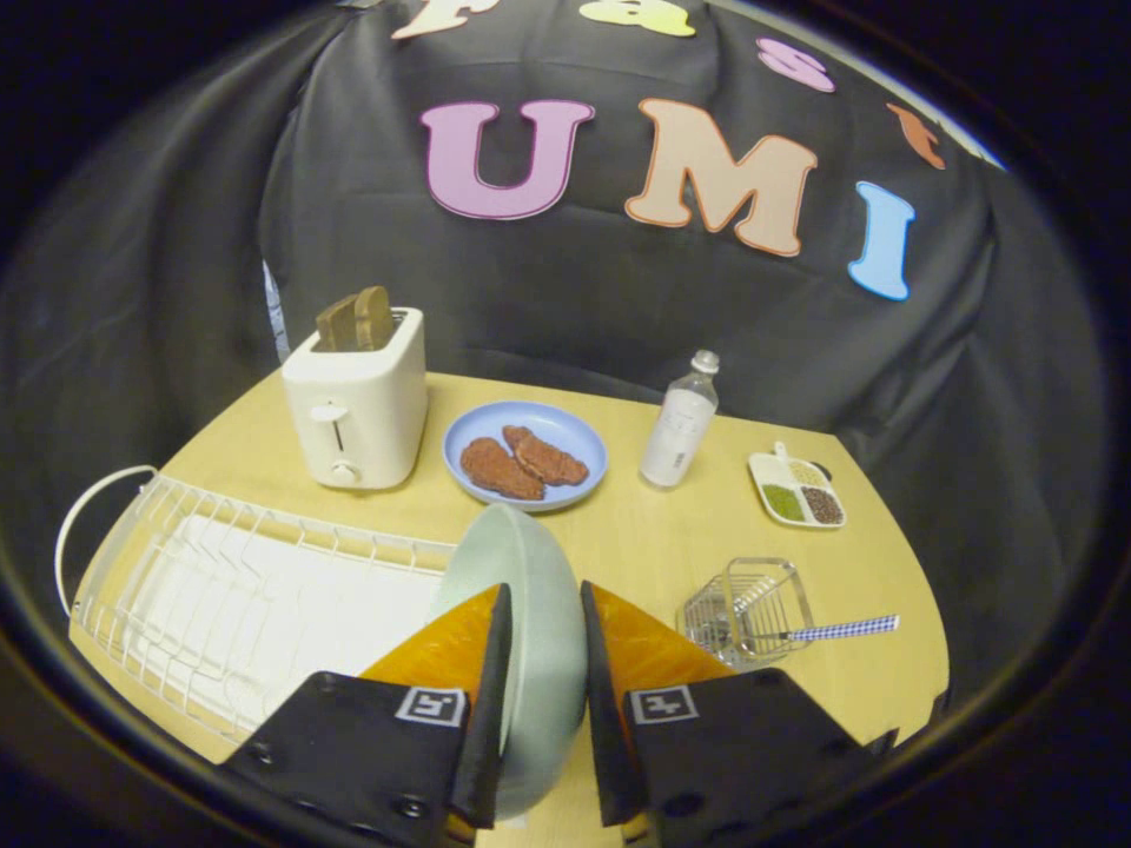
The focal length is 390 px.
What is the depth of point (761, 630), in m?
0.316
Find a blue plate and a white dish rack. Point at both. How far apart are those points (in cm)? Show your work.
Blue plate: pixel (546, 419), depth ≈ 55.8 cm
White dish rack: pixel (273, 596), depth ≈ 25.4 cm
Offset across the image ≈ 31.4 cm
Depth offset = 55.8 − 25.4 = 30.4 cm
Straight-line distance = √(offset across the image² + depth offset²) = √(31.4² + 30.4²) = 43.7 cm
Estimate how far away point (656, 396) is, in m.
0.792
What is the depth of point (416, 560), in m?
0.335
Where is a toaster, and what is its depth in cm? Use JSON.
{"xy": [357, 390], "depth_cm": 32.9}
